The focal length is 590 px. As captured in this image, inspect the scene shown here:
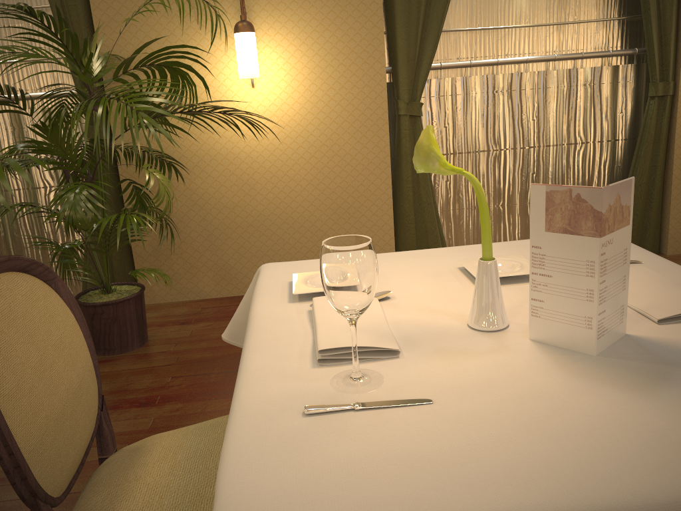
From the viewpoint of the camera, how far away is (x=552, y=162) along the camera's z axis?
12.9ft

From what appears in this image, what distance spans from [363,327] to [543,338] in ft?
1.04

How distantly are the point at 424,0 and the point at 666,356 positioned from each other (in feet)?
9.88

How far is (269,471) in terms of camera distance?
718mm

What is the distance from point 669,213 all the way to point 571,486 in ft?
12.5

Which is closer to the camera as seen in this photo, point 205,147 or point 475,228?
point 205,147

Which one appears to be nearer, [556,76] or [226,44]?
[226,44]

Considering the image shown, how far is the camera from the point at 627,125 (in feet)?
12.8

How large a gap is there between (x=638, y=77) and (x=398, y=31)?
163cm

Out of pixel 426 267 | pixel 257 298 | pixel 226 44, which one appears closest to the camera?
pixel 257 298

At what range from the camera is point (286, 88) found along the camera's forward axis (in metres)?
3.50

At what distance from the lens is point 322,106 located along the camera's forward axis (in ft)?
11.6

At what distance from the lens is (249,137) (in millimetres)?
3556

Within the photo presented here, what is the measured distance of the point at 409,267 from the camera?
4.95ft

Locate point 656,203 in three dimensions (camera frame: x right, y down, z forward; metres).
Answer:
(2.09, -0.35, 3.90)

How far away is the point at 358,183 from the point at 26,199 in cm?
210

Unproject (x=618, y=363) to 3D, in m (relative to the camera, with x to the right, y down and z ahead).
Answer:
(0.43, 0.17, 0.92)

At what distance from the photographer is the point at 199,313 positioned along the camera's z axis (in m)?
3.54

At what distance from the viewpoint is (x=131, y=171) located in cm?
355

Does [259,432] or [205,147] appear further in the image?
[205,147]

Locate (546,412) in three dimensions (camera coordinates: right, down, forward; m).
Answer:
(0.28, 0.21, 0.80)

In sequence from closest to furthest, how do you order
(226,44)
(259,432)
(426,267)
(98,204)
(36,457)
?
1. (259,432)
2. (36,457)
3. (426,267)
4. (98,204)
5. (226,44)

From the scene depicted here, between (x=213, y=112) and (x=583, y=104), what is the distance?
8.40ft
